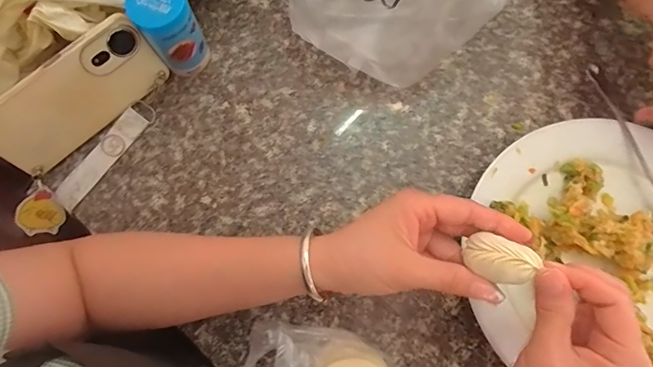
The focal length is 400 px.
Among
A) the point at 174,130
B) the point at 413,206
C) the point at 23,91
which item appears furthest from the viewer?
the point at 174,130

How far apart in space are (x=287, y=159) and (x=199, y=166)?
8.6cm

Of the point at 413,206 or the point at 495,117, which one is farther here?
the point at 495,117

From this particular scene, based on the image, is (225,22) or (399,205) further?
(225,22)

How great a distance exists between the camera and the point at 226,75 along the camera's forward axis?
407 millimetres

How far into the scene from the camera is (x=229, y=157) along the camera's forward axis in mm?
388

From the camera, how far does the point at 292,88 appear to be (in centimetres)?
40.7

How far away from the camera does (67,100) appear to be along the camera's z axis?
1.152ft

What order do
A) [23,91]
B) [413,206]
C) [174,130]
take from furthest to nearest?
[174,130] → [23,91] → [413,206]

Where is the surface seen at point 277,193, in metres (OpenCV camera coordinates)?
(-0.048, 0.010, 0.382)

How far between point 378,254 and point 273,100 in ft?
0.680

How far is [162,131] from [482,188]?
30.8cm

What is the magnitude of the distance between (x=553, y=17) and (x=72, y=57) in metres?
0.464

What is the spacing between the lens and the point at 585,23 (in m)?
0.427

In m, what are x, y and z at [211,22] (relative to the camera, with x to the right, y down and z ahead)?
(-0.122, -0.171, 0.420)

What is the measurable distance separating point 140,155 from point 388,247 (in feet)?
0.865

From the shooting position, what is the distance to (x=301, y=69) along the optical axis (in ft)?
1.345

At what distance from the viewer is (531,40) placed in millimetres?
421

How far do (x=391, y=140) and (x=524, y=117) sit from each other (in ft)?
0.434

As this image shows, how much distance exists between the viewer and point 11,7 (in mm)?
306

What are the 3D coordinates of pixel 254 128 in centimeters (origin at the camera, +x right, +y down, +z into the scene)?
(-7.2, -5.5, 39.6)

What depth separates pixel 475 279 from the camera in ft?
0.866
